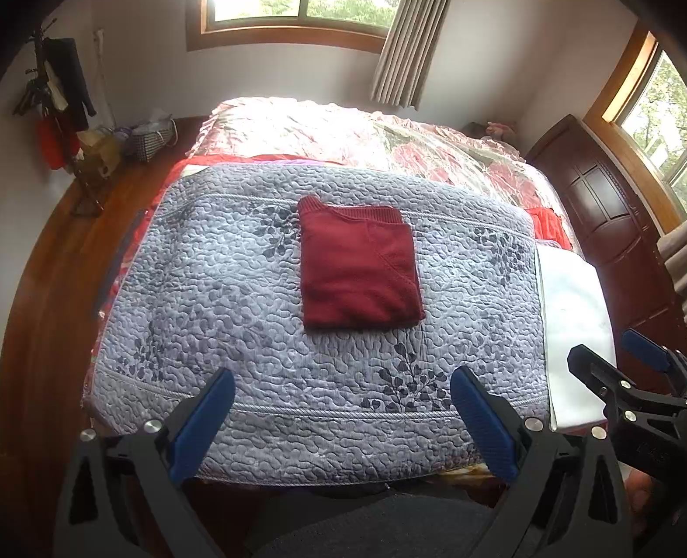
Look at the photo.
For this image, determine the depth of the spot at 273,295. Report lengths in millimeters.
Looking through the camera, the spot at 273,295 is about 521 mm away.
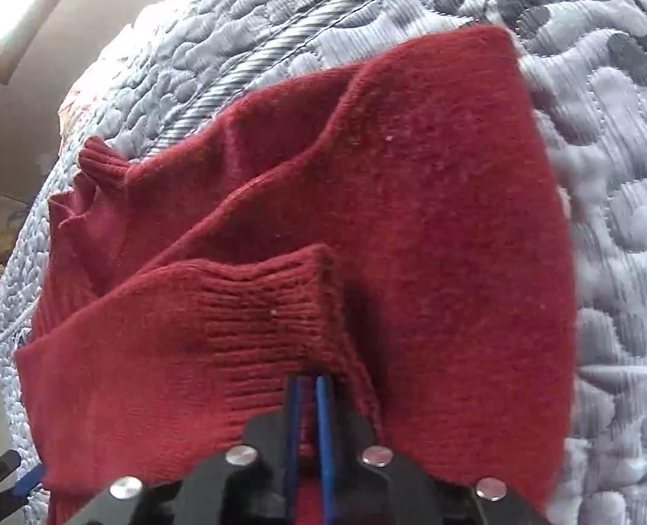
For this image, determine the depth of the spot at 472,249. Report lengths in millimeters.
Looking through the camera, the spot at 472,249 is about 78 mm away.
